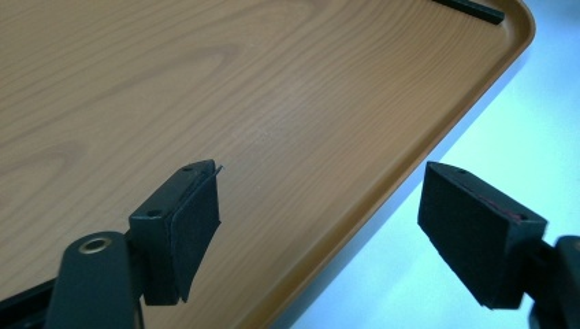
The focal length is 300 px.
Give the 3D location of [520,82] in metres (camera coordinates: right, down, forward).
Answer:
(0.148, -0.052, 0.188)

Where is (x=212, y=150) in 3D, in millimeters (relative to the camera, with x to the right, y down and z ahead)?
(-38, -7, 150)

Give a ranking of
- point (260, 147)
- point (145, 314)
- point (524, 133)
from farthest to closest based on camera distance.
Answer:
point (524, 133) → point (260, 147) → point (145, 314)

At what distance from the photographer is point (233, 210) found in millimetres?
139

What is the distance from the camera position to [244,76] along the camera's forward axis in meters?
0.169

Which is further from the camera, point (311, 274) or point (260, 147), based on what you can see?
point (260, 147)

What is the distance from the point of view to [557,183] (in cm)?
16.2

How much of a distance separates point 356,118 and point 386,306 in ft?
0.311

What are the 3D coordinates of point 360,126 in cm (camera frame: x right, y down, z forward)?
(3.9, -2.0, 16.3)

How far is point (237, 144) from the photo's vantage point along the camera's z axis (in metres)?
0.152

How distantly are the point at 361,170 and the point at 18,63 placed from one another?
19.5 centimetres

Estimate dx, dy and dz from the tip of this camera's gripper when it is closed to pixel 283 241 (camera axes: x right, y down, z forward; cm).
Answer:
(-1.3, 2.9, 2.3)

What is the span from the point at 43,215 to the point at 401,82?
197 mm

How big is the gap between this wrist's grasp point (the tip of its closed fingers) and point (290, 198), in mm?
34

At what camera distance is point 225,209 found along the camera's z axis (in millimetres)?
139

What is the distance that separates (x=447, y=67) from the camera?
0.607 ft

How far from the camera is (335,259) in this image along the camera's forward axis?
135 mm

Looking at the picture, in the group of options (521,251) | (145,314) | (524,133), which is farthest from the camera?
(524,133)

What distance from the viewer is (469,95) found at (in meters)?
0.176

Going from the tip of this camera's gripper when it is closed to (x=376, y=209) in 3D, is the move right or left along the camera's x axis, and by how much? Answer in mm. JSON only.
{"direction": "right", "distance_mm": 29}

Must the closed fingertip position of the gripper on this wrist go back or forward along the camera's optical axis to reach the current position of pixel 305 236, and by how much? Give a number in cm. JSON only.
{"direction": "forward", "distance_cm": 2.5}

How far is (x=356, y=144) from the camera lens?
0.158 meters

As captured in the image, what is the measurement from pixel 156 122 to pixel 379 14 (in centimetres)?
15.9

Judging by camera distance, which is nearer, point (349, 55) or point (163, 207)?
point (163, 207)

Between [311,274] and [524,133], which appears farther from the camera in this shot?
[524,133]

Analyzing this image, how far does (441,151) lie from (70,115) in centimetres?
19.8

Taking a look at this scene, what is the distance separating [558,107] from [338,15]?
0.149 m
